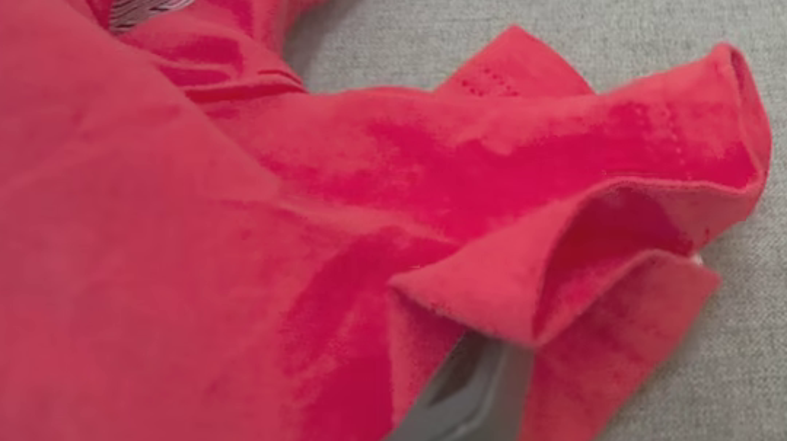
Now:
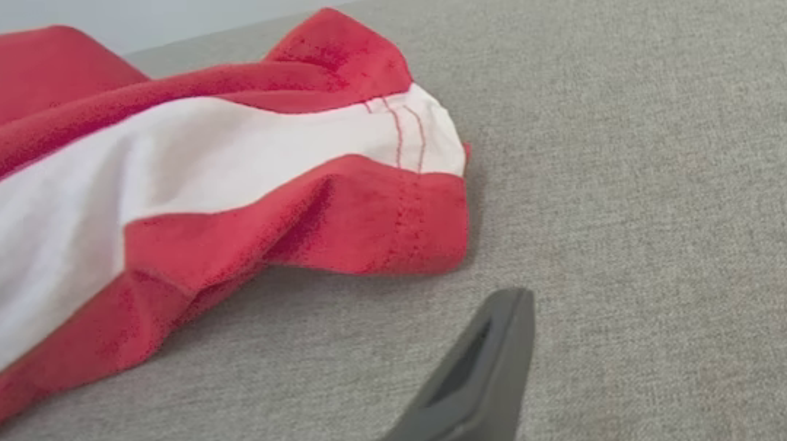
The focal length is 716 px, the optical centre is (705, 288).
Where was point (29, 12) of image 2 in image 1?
out of view
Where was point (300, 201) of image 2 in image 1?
moved
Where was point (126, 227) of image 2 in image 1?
moved
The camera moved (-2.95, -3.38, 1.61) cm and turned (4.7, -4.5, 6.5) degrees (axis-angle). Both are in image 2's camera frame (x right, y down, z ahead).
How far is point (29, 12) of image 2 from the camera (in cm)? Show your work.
In image 1: out of view, so can't triangulate
Estimated depth ≈ 51.9 cm
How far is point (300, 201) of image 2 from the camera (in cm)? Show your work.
In image 1: it moved, so can't triangulate
Estimated depth ≈ 16.4 cm
